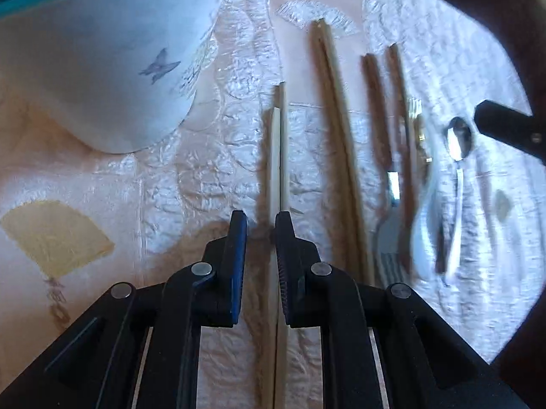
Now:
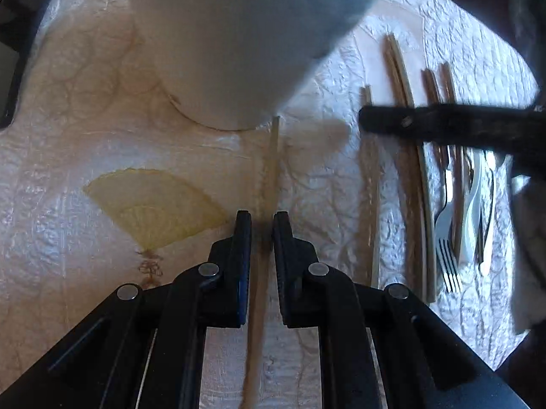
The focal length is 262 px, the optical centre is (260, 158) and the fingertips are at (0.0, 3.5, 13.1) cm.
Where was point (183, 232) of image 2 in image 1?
[79, 261]
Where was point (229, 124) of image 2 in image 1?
[121, 146]
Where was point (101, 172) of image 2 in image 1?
[12, 206]
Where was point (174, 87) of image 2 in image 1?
[61, 119]
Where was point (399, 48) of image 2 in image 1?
[331, 34]
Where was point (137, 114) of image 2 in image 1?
[41, 146]
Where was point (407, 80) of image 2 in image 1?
[339, 69]
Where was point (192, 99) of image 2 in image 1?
[81, 128]
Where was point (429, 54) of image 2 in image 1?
[372, 37]
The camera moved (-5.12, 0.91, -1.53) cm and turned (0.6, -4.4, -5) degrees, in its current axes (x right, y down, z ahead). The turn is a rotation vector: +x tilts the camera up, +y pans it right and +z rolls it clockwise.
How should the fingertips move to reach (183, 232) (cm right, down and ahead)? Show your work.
Match in image 1: (79, 261)
Lens distortion: too large to triangulate
Depth by eye ≈ 12.6 cm
Right of the camera ≈ -3.9 cm
Down from the camera ≈ 3.8 cm
Offset = (right, down, depth) − fingertips = (-3.9, 3.8, 12.6) − (0.0, 3.5, 13.1) = (-3.9, 0.3, -0.5) cm
Would closing now pinch that exact spot? maybe
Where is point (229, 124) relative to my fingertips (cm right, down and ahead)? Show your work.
Match in image 1: (121, 146)
Lens distortion: too large to triangulate
Depth by eye ≈ 14.4 cm
Right of the camera = (x − centre x) × depth ÷ focal length = (229 − 260) × 14.4 ÷ 262 = -1.7 cm
Down from the camera = (y − centre y) × depth ÷ focal length = (124 − 158) × 14.4 ÷ 262 = -1.9 cm
Offset = (right, down, depth) − fingertips = (-1.7, -1.9, 14.4) − (0.0, 3.5, 13.1) = (-1.7, -5.4, 1.3) cm
Would closing now pinch that exact spot? no
